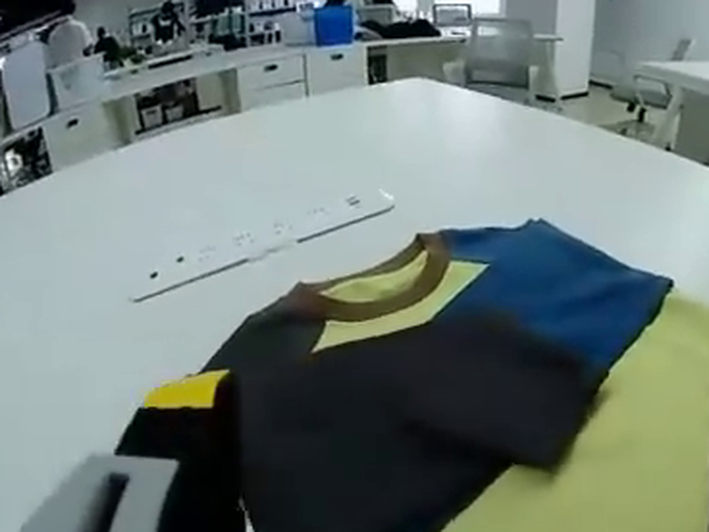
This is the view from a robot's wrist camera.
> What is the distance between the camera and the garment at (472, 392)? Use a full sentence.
From the viewpoint of this photo, the garment at (472, 392) is 0.22 meters away.
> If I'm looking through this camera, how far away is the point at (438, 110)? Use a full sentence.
The distance from the camera to the point at (438, 110) comes out to 0.73 meters.
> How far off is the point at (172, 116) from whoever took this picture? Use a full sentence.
The z-distance from the camera to the point at (172, 116) is 4.08 meters.
